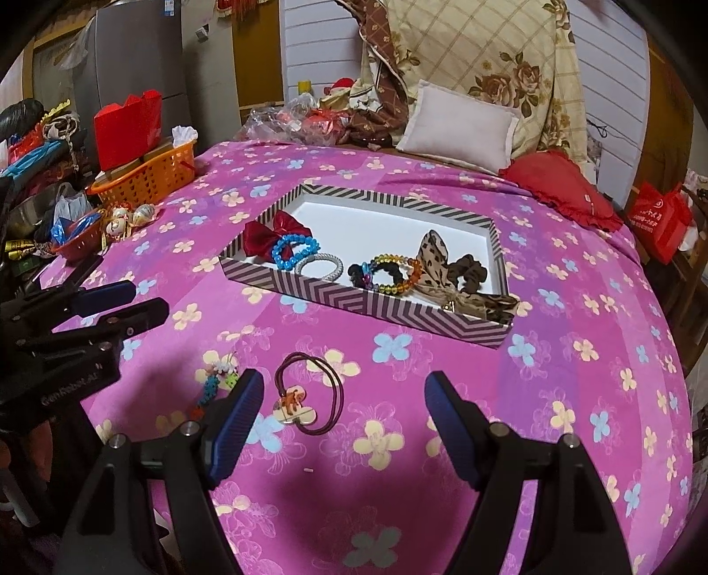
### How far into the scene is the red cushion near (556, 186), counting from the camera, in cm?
51.2 cm

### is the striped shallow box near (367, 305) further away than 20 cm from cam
yes

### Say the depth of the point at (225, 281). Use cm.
32.0 cm

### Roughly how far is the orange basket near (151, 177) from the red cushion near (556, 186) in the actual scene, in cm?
106.0 cm

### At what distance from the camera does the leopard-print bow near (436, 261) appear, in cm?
28.2 cm

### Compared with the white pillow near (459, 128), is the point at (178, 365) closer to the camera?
yes

